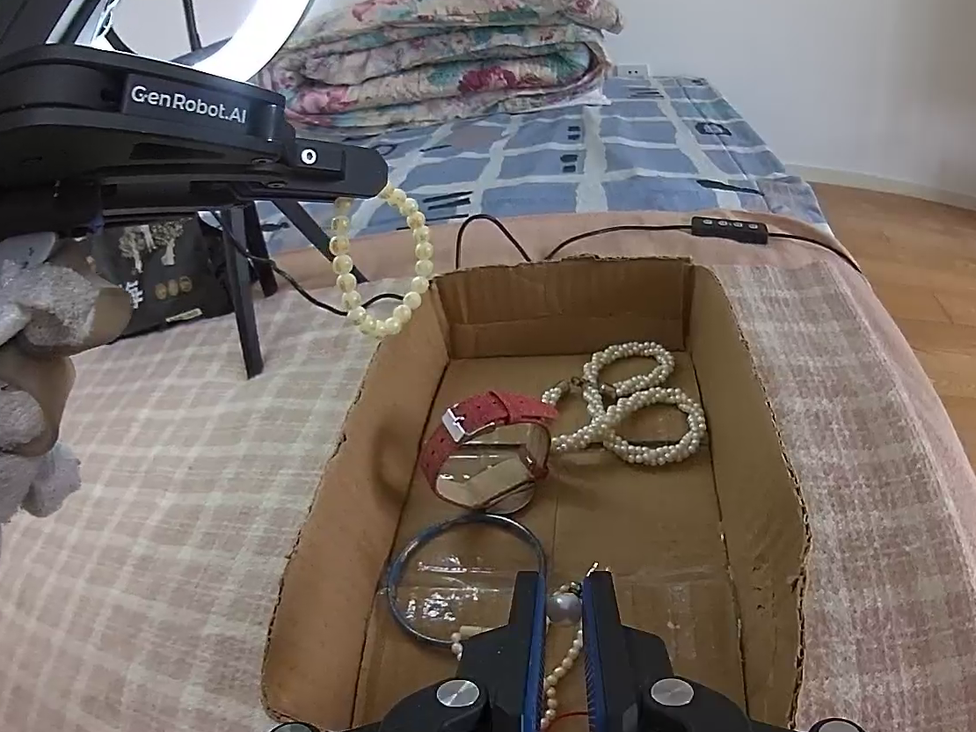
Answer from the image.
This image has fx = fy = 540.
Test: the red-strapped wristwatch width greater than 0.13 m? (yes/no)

No.

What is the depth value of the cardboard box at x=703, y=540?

Roughly 0.233 m.

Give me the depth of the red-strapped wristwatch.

Roughly 0.233 m.

